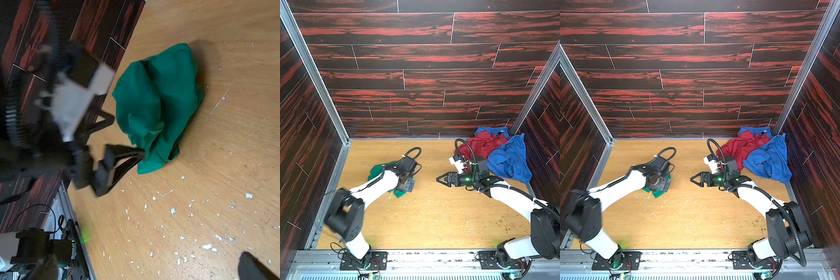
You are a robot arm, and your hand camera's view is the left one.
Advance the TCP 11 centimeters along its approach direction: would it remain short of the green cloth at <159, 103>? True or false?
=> true
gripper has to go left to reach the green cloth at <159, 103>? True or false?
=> false
